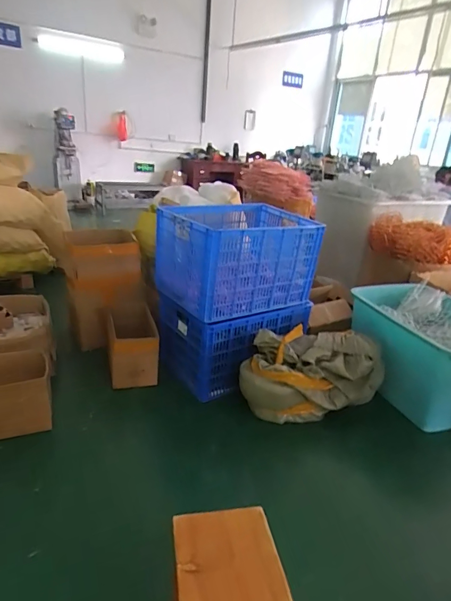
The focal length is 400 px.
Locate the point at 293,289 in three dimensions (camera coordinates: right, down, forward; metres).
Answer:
(0.308, -0.052, 1.787)

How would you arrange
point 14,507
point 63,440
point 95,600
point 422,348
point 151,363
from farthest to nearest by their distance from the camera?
point 151,363 → point 422,348 → point 63,440 → point 14,507 → point 95,600

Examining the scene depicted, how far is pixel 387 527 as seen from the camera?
130.6 cm

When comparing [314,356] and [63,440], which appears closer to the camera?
[63,440]

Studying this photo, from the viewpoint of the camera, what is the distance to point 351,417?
163.7 centimetres

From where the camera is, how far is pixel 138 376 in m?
1.775

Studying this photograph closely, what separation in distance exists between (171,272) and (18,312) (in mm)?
775

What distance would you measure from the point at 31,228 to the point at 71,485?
162.4 cm

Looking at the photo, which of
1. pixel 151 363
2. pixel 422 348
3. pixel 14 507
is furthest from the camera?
pixel 151 363

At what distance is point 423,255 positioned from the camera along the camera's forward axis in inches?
87.50

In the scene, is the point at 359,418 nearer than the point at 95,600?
No

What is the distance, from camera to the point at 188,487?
139.3 centimetres

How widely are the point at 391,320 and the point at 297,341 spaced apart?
0.424 metres

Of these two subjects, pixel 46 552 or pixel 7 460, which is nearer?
pixel 46 552

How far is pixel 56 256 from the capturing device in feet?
8.605

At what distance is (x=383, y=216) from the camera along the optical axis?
2.526 meters

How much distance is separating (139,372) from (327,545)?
99.0 cm

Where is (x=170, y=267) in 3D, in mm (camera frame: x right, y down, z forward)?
(-240, -146, 1745)

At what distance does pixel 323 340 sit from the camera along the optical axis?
67.15 inches

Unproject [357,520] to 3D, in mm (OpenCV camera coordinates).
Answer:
(447, 744, 1341)

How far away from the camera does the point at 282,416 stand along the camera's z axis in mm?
1608

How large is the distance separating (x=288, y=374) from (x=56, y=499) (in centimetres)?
89.9

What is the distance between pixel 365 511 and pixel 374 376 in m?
0.513
